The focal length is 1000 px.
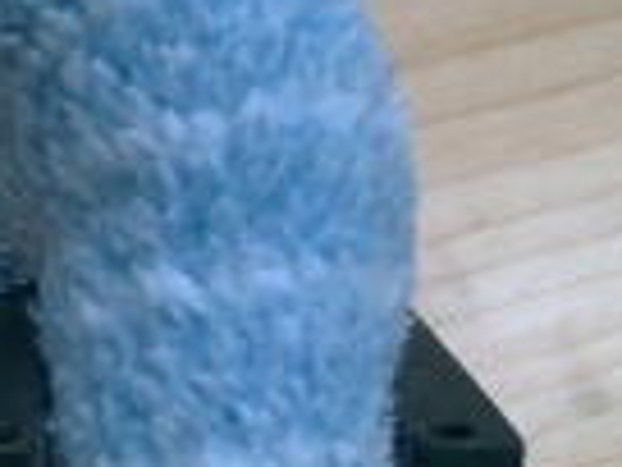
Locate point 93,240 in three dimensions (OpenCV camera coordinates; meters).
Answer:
(-0.017, 0.000, 0.075)

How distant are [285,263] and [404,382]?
2.0 centimetres

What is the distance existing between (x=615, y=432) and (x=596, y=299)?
2.1cm

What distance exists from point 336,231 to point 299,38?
0.57 inches

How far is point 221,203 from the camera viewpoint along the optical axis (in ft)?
0.24

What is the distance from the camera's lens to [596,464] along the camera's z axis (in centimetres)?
15.1

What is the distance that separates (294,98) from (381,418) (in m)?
0.03

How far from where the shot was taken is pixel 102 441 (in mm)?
72

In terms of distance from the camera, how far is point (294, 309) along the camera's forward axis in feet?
0.24

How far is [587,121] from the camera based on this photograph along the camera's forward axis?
17.8 centimetres

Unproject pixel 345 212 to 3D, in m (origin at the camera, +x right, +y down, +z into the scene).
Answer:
(0.002, -0.001, 0.077)

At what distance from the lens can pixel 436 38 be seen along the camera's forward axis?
0.587 feet

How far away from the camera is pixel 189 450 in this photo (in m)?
0.07

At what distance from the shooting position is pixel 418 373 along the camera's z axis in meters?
0.09

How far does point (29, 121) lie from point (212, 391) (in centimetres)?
2.6

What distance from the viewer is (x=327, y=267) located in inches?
2.98

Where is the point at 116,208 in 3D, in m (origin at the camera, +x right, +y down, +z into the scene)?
(-0.015, -0.002, 0.074)
